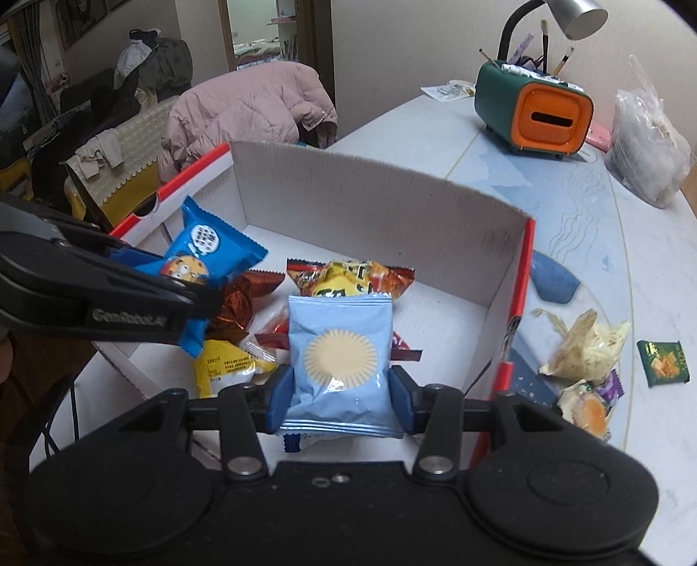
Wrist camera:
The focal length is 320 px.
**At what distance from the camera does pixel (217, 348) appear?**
20.7 centimeters

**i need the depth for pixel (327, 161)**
25.0 centimeters

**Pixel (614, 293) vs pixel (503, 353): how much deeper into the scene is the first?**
13.8 centimeters

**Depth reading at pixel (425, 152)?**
45.7 centimeters

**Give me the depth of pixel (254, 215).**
33.7 centimeters

